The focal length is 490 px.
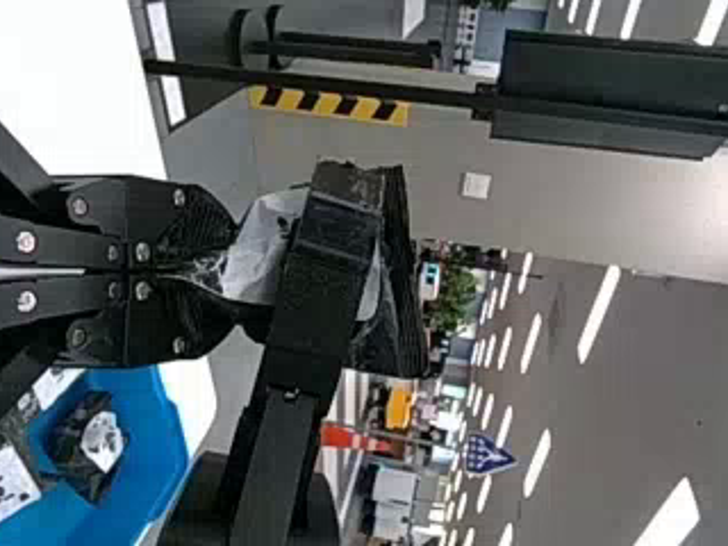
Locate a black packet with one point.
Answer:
(260, 258)

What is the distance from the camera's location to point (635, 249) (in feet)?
7.851

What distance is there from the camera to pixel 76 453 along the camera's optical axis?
49.4 cm

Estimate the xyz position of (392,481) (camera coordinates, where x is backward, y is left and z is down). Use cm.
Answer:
(-666.3, -39.3, 282.9)

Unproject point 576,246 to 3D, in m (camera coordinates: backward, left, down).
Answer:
(-2.460, -1.093, -0.134)

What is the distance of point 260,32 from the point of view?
2.410 m

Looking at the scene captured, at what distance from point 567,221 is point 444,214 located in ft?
2.019

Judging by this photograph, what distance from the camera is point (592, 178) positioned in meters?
2.258

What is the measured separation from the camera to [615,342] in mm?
4108

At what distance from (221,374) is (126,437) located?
2.366m

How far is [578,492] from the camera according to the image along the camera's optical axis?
4.288 metres

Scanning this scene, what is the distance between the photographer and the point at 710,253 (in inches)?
90.82

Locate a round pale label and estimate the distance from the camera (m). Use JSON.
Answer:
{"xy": [103, 440], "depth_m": 0.521}

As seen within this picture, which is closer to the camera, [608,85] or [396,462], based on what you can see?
[608,85]

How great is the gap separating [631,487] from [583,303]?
2.014 meters

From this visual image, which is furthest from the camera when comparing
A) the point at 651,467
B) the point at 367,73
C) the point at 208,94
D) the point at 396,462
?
the point at 396,462

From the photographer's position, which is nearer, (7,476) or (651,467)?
(7,476)

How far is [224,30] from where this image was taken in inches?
83.34

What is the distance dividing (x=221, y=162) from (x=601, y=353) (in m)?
3.716
